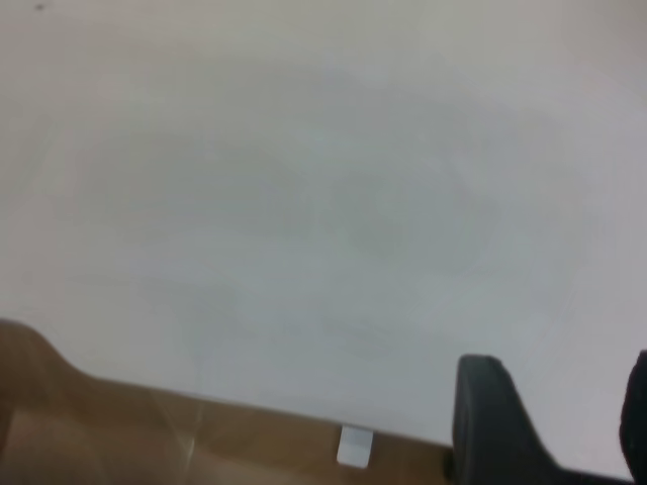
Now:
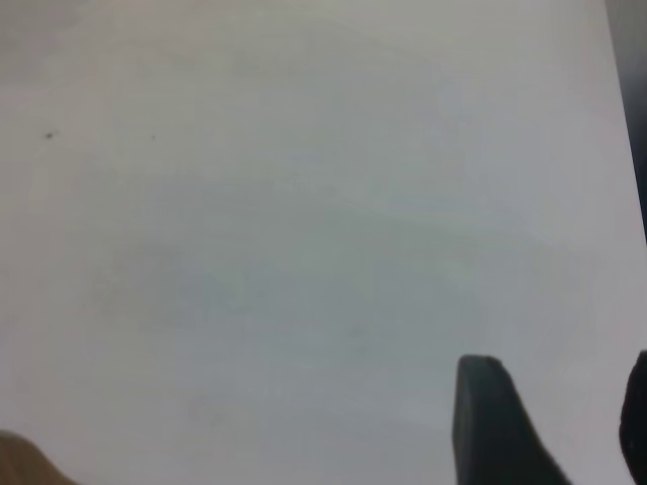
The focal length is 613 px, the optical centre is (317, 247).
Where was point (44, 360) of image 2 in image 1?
[49, 249]
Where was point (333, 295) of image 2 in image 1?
[344, 193]
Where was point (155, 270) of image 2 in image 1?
[159, 160]
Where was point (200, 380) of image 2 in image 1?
[207, 275]
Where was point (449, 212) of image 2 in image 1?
[473, 105]
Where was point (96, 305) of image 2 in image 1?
[100, 195]
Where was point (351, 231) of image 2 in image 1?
[367, 124]
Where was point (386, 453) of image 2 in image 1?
[392, 352]
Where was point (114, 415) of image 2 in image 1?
[122, 307]
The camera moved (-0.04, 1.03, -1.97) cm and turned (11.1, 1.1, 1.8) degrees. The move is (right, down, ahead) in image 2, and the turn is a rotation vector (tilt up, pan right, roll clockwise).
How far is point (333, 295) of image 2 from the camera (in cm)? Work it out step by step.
Match in image 1: (344, 193)
Lens distortion: small
Corrected for the turn = (344, 193) rotated by (-11.1, -1.1, -1.8) degrees = (332, 311)
Disparity in y = 311 − 295 = 16 px
Pixels from centre = 311 − 247 = 64 px
Depth = (focal length × move down − pixels from centre × move ahead) / disparity = (613 × 1.03 − 64 × (-1.97)) / 16 = (631.39 − (-126.08)) / 16 = 757.47 / 16 = 47.3 cm
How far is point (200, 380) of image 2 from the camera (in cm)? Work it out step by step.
Match in image 1: (207, 275)
Lens distortion: small
Corrected for the turn = (207, 275) rotated by (-11.1, -1.1, -1.8) degrees = (194, 401)
Disparity in y = 401 − 380 = 21 px
Pixels from centre = 401 − 247 = 154 px
Depth = (focal length × move down − pixels from centre × move ahead) / disparity = (613 × 1.03 − 154 × (-1.97)) / 21 = (631.39 − (-303.38)) / 21 = 934.77 / 21 = 44.5 cm
